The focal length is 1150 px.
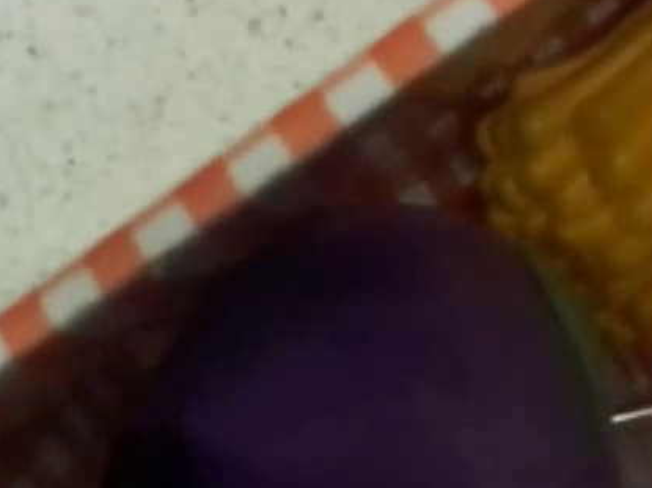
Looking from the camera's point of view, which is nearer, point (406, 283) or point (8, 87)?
point (406, 283)

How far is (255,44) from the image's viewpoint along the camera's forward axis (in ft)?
0.638

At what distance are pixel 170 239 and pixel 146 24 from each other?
0.096m

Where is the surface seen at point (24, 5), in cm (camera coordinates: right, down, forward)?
(-5.0, -3.9, 19.1)

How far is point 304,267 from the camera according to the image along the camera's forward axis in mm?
152

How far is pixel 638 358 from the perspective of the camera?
20.6cm

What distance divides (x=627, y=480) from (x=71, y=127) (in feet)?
0.386

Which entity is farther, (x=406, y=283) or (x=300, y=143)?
(x=406, y=283)

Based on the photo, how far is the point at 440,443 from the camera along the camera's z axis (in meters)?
0.140

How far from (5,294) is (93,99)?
3.9 centimetres

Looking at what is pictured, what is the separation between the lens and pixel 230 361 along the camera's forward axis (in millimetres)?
148

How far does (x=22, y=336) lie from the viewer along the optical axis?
0.349 feet

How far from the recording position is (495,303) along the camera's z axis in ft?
0.501

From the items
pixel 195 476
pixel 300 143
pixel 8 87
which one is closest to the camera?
pixel 300 143

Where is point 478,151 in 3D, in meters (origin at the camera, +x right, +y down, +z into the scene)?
(0.025, -0.015, 0.195)

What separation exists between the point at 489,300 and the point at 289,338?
0.027 metres

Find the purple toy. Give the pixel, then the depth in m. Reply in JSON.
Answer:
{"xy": [415, 460], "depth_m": 0.140}

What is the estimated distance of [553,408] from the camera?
149mm
